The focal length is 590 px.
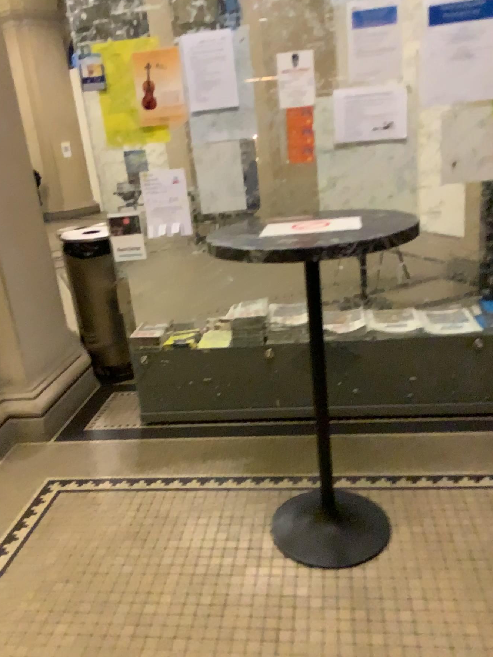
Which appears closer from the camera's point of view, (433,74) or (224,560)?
(224,560)

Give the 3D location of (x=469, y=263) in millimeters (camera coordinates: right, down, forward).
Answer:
(987, -287, 2611)

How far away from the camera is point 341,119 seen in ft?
8.11

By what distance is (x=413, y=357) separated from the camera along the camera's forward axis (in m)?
2.82

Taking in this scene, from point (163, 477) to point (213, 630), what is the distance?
908mm

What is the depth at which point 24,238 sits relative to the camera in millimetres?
3105

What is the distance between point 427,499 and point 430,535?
218mm

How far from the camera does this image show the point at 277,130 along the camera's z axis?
8.32 feet

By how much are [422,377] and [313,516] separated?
3.24ft

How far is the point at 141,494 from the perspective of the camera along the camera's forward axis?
2.48 m

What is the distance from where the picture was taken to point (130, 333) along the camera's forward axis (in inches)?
116

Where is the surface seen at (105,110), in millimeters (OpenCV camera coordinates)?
(-636, -980, 2630)

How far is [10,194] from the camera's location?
117 inches

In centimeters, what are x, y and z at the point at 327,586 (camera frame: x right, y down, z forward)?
(26, 83, 189)

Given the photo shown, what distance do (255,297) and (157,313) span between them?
490 millimetres

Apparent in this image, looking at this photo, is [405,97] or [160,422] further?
[160,422]

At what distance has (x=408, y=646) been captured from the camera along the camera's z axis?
5.41ft

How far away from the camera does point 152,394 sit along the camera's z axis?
3.04 meters

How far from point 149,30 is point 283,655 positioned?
2.38 meters

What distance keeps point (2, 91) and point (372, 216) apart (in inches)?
83.0

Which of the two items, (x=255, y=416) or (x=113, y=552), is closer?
(x=113, y=552)

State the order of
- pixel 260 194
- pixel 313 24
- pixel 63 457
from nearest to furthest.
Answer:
pixel 313 24, pixel 260 194, pixel 63 457

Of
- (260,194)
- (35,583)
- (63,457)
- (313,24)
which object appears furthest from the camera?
(63,457)
